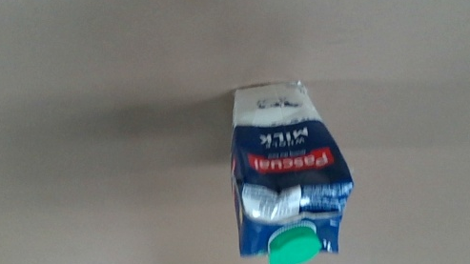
**Question:** how wide would u say the milk is
Report lengths in centimeters. Use a full sentence.
**Answer:** For the milk, the width is 7.3 centimetres.

**Question:** Distance of the milk from the lens in centimeters? Use a full sentence.
**Answer:** The milk lies at roughly 22.2 centimetres from the camera.

